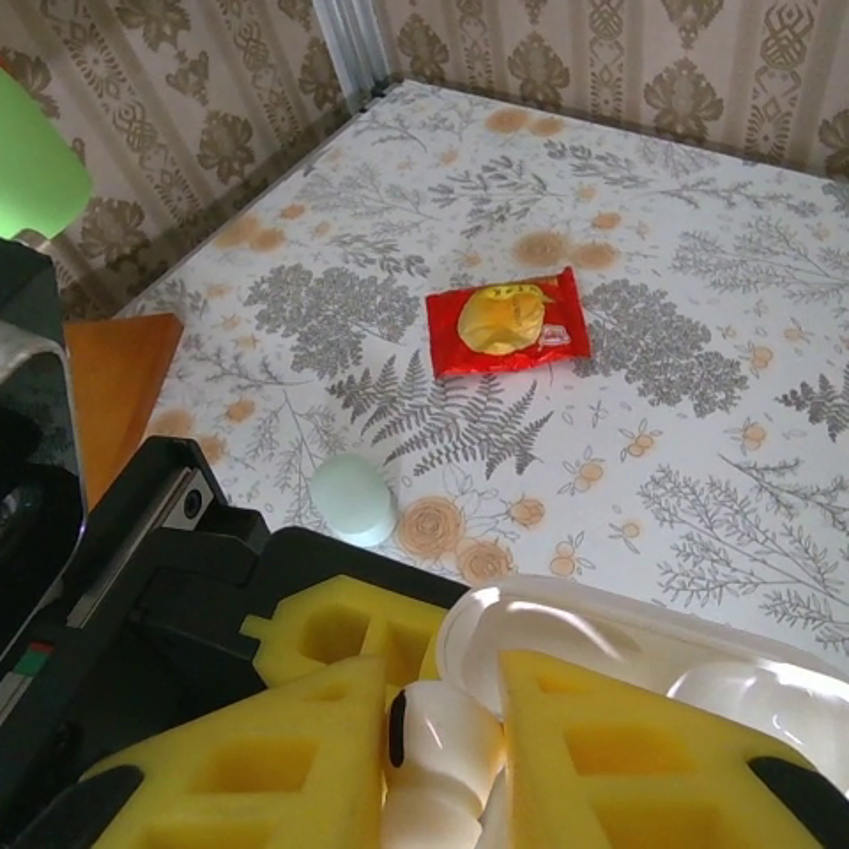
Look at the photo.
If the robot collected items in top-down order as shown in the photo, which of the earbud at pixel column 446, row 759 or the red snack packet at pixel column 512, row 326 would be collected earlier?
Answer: The red snack packet
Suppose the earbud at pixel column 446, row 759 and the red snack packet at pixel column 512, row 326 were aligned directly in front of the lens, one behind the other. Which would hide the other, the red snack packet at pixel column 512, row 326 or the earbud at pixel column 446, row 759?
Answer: The earbud
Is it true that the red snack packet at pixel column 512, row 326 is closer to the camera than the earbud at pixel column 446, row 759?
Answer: No
